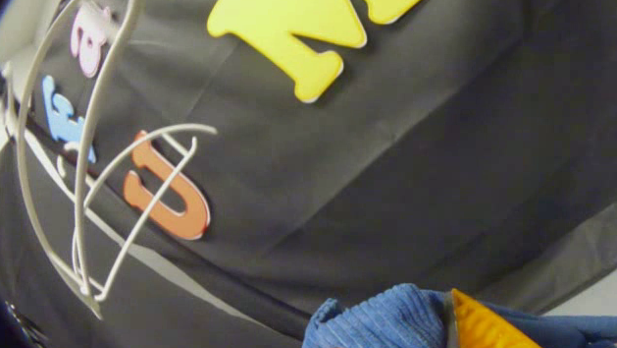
Q1. From the camera's point of view, which is nearer: the point at column 475, row 314 or the point at column 431, row 49?
A1. Looks like the point at column 475, row 314.

Q2. What is the distance between the point at column 431, row 49 and the point at column 293, row 259, measured point to point?
A2. 0.601 m or so.

Q3. How much distance separates the camera from the point at column 595, row 217?
A3. It's 0.658 m away.

Q4. Tell me how far it is between the point at column 507, row 331 and the point at column 459, row 74.
A4. Looks like 0.491 m.

Q5. Between the point at column 475, row 314 and the point at column 595, row 217, how far is it?
A5. The distance is about 0.982 m.

Q6. i need the depth for the point at column 507, row 331
A6. Its depth is about 0.082 m.

Q7. What's the depth to the point at column 556, row 254?
A7. The camera is 0.733 m from the point at column 556, row 254.

